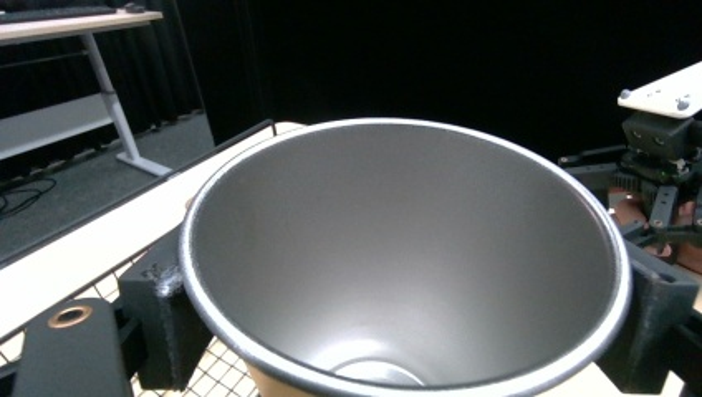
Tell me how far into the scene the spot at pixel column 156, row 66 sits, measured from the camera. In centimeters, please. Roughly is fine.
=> About 231 cm.
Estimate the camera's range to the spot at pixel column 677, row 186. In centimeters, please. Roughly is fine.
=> About 26 cm.
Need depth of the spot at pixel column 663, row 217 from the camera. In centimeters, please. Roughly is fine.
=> About 25 cm.
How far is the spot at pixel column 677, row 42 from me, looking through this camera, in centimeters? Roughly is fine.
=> About 56 cm.
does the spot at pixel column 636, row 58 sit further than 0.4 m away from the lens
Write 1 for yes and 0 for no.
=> 1
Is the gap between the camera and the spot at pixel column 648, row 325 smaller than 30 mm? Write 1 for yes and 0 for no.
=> 0
